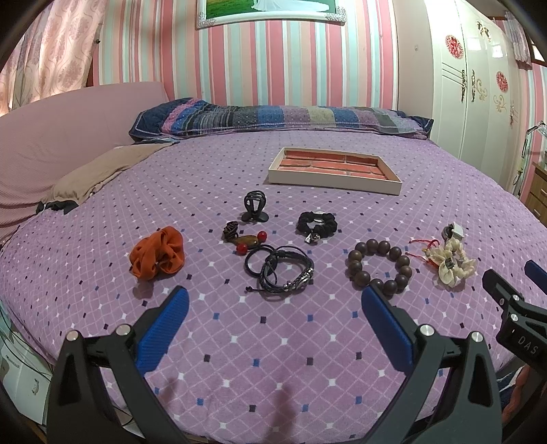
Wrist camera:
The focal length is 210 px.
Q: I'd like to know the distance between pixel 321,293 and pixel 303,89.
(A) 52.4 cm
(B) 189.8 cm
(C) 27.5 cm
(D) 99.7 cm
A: (B) 189.8 cm
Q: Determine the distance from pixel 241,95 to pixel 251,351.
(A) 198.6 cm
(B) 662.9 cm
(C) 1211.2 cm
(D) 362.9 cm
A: (A) 198.6 cm
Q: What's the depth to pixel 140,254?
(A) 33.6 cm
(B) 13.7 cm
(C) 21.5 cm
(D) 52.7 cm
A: (C) 21.5 cm
